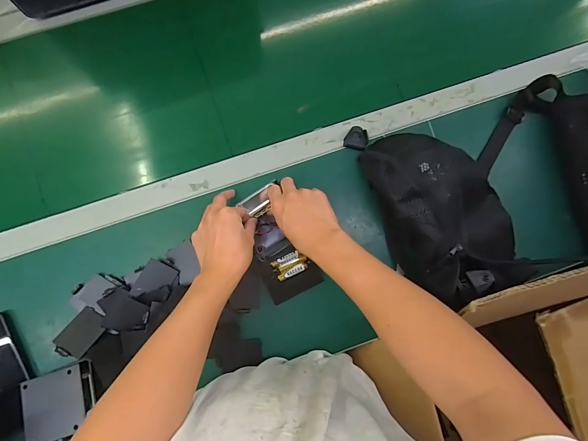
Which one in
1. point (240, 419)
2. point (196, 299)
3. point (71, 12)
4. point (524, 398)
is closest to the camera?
point (524, 398)

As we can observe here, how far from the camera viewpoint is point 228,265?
394mm

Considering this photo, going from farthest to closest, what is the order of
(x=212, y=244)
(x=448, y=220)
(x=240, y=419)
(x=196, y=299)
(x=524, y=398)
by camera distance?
(x=448, y=220), (x=212, y=244), (x=196, y=299), (x=240, y=419), (x=524, y=398)

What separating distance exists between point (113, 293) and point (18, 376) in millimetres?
186

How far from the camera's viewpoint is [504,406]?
10.47 inches

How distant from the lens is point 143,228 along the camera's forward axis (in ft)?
1.699

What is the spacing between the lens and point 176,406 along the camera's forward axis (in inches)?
12.18

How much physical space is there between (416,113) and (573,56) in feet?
0.953

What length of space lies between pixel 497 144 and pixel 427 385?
0.436 m

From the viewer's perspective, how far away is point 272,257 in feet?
1.576

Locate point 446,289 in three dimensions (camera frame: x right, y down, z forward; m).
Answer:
(0.209, 0.094, 0.470)

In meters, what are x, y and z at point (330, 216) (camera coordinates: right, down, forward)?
(0.046, -0.005, 0.432)

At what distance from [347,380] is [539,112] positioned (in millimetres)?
528

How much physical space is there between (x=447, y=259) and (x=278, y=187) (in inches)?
9.94

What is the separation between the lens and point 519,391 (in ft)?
0.892

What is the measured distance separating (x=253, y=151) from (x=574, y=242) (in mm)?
545

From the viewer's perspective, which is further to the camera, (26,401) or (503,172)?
(503,172)

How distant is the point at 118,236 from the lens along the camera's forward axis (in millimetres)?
509

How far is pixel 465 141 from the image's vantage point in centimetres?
56.2

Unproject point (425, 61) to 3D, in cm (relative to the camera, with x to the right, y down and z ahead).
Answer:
(22.7, -27.5, 59.0)

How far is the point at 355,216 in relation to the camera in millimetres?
541

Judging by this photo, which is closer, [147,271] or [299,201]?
[299,201]
